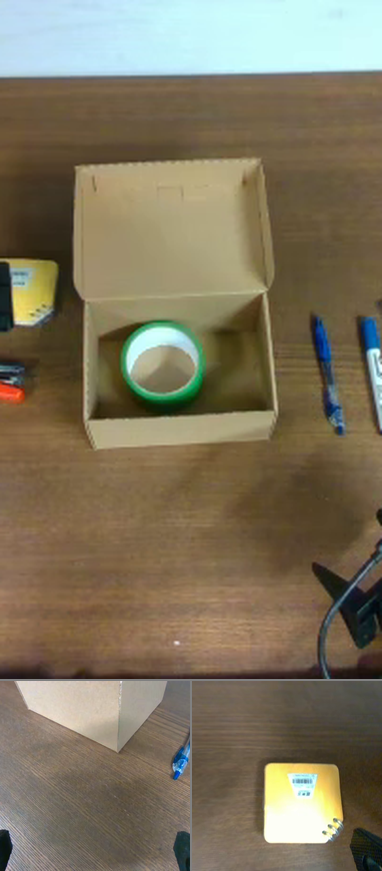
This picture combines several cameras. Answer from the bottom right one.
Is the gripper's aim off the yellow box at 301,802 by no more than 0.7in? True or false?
false
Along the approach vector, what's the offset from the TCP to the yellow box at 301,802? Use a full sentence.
The approach depth from the fingertips to the yellow box at 301,802 is about 73mm.
